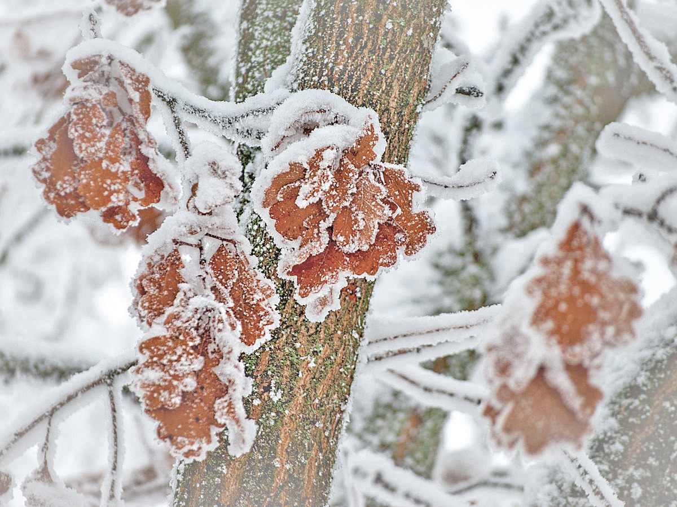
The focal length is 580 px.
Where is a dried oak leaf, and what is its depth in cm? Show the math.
Pixel: (557, 342)
Opposite edges: (522, 445), (596, 220)
Apparent size = √((596 − 522)² + (445 − 220)²) = 237 px
Physical size ≈ 13.0 cm
Distance = focal length × physical size ÷ apparent size = 580 × 13.0 ÷ 237 = 31.8 cm
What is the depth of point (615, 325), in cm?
31.6
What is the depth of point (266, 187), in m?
0.390
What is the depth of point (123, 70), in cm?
41.4
